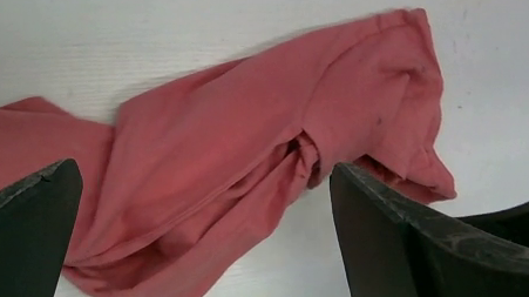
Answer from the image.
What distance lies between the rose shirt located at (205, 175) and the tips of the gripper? 214 millimetres
